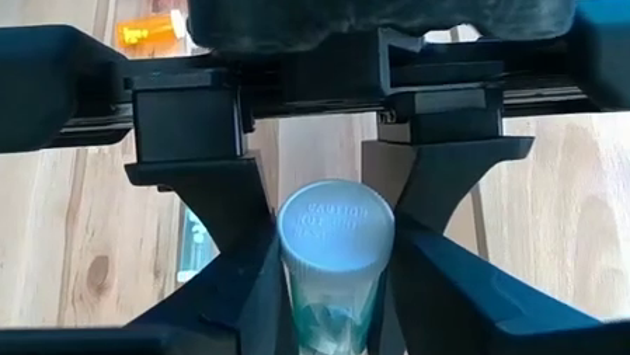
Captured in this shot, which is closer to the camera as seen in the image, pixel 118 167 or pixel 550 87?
pixel 550 87

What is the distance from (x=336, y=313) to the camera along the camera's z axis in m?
0.108

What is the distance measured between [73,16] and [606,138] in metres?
0.473

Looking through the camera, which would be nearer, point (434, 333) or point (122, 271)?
point (434, 333)

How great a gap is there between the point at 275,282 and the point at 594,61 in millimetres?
87

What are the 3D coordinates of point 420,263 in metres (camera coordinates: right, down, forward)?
(0.019, 0.015, 0.084)

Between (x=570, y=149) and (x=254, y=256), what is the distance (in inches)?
10.56

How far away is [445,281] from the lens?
0.244ft

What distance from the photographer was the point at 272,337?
3.48 inches

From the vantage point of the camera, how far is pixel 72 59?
8.4 cm

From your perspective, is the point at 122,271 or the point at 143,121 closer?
the point at 143,121

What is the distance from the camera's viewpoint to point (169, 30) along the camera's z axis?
1.417 ft

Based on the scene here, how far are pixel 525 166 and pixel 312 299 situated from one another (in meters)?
0.221

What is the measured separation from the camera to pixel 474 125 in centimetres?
11.7

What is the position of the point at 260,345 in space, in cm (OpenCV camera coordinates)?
(-0.9, 2.8, 7.6)

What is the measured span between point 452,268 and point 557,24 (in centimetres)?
4.1

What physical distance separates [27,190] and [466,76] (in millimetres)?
404

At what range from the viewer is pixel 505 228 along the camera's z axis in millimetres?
271

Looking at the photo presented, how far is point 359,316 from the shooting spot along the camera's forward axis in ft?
0.365

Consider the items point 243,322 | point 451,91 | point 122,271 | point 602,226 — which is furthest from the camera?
point 122,271

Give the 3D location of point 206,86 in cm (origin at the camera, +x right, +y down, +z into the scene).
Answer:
(-2.3, -1.9, 9.5)

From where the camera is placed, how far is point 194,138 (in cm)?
9.7

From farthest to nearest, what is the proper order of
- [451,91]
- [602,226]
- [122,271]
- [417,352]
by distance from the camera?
1. [122,271]
2. [602,226]
3. [451,91]
4. [417,352]
